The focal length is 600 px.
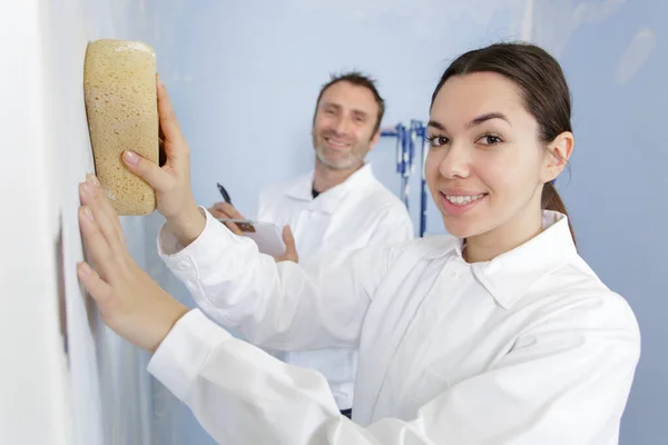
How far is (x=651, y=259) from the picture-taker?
5.40 feet

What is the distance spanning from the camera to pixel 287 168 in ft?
6.60

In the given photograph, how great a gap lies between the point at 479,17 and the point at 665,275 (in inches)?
42.1

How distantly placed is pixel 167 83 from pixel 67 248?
1.42 metres

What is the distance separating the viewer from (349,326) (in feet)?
3.36

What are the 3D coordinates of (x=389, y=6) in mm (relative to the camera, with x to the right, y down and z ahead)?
(187, -733, 2025)

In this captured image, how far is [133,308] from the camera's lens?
0.61m

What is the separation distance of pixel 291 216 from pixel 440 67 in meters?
0.79

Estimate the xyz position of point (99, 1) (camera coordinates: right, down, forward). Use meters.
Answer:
(-0.28, -0.27, 0.72)

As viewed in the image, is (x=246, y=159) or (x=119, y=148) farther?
(x=246, y=159)

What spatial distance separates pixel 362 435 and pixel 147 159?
38cm

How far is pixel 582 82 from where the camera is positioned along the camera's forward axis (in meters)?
1.91

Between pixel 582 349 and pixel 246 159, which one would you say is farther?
pixel 246 159

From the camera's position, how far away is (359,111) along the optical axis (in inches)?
71.6

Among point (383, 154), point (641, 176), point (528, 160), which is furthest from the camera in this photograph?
point (383, 154)

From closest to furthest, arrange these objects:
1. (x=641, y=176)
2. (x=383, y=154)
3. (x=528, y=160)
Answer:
(x=528, y=160), (x=641, y=176), (x=383, y=154)

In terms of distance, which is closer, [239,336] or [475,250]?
[475,250]

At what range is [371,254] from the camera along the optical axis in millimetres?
1057

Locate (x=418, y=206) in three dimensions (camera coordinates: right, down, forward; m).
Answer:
(0.30, -0.06, 2.16)

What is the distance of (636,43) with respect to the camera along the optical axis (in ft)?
5.58

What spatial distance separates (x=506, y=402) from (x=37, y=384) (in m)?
0.47

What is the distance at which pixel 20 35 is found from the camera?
0.40 m

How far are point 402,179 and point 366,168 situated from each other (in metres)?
0.36
